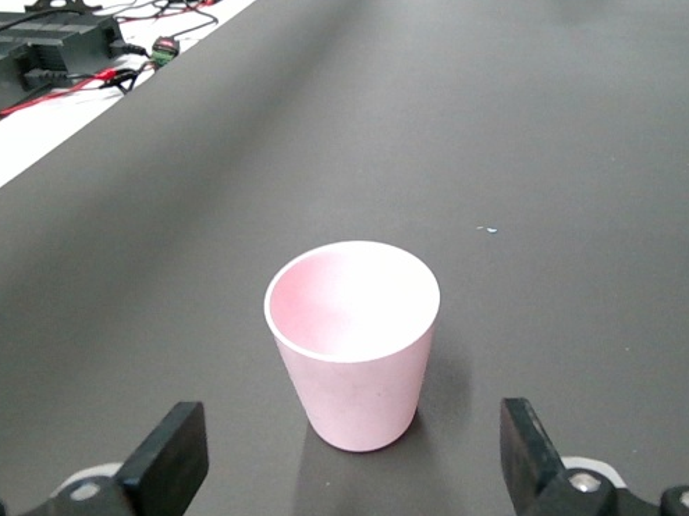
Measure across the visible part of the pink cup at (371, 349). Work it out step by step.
True size ≈ 9.8 cm
Opposite edges: (328, 245), (405, 429)
Size in the image = √((405 - 328)² + (429 - 245)²) = 199 px
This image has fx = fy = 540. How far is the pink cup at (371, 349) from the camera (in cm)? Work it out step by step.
Depth = focal length · true size / size in the image = 540 · 9.8 / 199 = 26.6 cm
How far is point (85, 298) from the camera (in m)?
0.356
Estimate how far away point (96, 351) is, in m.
0.319
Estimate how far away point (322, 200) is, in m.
0.445
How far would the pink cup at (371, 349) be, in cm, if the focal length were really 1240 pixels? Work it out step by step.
Depth = focal length · true size / size in the image = 1240 · 9.8 / 199 = 61.1 cm
